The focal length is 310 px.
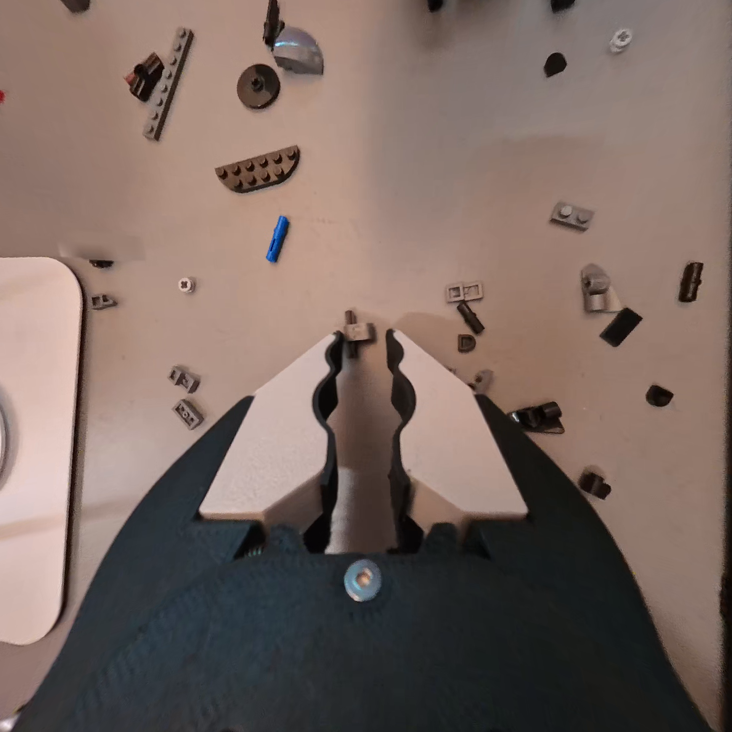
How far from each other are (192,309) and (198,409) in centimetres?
5.6

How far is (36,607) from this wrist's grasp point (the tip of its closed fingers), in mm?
247

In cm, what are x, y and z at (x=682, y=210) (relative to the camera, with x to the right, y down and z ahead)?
(13.9, -6.8, 13.5)

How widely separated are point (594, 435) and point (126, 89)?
0.317m

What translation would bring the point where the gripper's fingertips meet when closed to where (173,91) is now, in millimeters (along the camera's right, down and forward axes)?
(-110, -142, 24)

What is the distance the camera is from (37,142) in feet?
0.629

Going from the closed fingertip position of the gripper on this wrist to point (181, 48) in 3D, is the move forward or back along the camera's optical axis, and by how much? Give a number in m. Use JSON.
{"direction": "forward", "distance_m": 0.022}

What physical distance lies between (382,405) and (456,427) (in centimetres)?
7.3

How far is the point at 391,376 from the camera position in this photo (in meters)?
0.154

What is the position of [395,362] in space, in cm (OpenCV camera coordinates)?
(1.2, -0.1, 12.2)

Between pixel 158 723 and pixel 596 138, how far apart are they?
223 mm

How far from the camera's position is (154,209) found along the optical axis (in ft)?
0.583

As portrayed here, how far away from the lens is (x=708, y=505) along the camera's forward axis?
130mm

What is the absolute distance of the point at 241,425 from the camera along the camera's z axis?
0.083m

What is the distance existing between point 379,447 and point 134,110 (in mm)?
241

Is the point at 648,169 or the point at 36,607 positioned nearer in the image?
the point at 648,169

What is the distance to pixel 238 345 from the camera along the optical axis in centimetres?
16.7

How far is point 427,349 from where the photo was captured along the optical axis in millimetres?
152

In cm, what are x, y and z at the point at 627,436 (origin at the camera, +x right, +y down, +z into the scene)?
(11.6, 3.1, 13.6)

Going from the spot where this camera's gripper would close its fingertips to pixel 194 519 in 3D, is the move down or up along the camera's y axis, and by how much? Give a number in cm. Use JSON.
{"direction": "down", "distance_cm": 4.6}

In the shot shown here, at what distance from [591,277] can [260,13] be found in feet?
0.738

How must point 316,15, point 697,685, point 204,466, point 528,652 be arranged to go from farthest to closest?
point 316,15 → point 697,685 → point 204,466 → point 528,652

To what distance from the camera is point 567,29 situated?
14.5 centimetres

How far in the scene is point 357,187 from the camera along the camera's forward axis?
0.159m

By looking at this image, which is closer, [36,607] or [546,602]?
[546,602]

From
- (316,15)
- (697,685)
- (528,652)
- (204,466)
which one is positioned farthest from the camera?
(316,15)

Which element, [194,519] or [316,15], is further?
[316,15]
